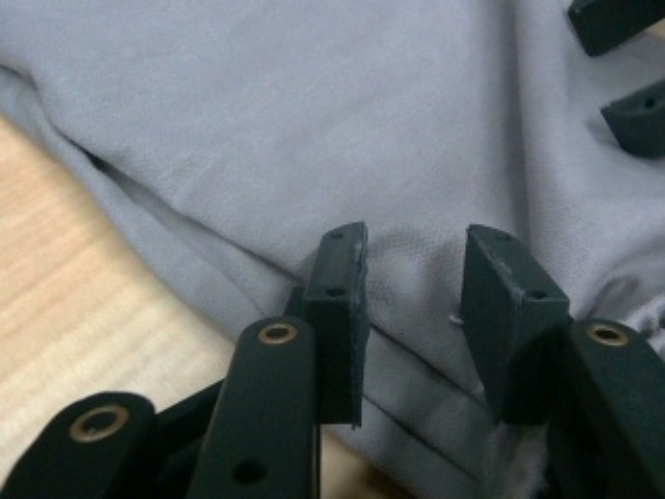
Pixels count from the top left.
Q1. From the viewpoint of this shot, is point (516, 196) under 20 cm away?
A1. Yes

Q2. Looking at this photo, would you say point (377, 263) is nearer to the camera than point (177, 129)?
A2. Yes

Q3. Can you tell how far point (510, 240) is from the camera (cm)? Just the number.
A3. 9.1

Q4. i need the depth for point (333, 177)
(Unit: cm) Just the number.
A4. 11.6

